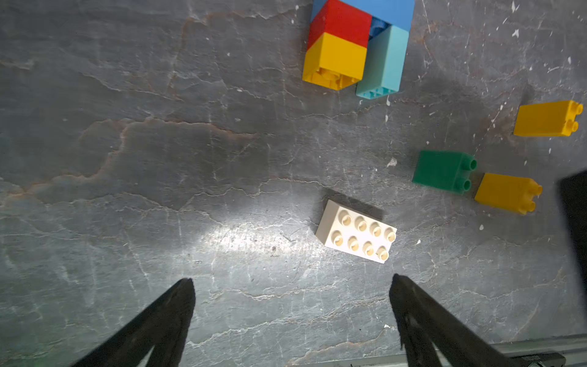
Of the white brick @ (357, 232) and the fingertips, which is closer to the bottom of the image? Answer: the fingertips
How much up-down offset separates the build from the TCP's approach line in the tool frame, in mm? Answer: 97 mm up
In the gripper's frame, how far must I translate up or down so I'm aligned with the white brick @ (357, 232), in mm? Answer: 25 mm down
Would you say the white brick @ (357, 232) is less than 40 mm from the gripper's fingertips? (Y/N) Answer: N
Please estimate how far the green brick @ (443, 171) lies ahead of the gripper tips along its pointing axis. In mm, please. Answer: around 96 mm
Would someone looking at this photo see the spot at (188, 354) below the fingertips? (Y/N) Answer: Y
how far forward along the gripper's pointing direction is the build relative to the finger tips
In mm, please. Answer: around 90 mm
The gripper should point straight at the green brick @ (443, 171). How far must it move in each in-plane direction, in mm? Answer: 129 mm right / 11 mm up
